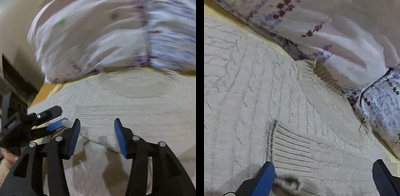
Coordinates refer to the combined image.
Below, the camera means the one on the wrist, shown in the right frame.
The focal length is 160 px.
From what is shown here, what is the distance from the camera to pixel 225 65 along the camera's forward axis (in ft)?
0.456

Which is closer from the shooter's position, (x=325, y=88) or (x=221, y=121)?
(x=221, y=121)

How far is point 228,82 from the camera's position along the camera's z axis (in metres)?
0.135

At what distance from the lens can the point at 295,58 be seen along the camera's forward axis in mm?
251

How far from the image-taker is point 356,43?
22.9 cm

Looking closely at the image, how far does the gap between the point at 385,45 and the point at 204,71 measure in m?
0.267

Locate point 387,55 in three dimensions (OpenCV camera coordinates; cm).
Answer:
(15.3, -8.4, 26.7)

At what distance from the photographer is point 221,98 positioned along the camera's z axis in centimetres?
12.3

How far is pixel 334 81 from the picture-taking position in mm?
275

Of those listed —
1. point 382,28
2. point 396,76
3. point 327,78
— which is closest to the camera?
point 382,28

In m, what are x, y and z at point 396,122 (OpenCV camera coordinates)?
(0.223, 0.053, 0.340)

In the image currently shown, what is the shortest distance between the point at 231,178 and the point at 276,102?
92 mm

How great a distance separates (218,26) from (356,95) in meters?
0.268

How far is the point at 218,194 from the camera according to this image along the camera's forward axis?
0.084 meters

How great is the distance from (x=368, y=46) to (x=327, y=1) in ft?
0.339

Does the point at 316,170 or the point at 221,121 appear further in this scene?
the point at 316,170

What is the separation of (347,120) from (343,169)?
0.106m

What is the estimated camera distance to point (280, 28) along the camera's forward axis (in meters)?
0.210

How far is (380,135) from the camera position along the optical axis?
384 mm

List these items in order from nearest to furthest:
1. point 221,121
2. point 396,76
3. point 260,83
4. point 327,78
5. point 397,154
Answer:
point 221,121 < point 260,83 < point 327,78 < point 396,76 < point 397,154

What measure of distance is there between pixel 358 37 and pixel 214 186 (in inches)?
9.79

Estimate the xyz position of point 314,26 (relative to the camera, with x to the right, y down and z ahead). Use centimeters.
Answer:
(1.4, -9.9, 21.1)

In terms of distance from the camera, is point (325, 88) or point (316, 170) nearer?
point (316, 170)
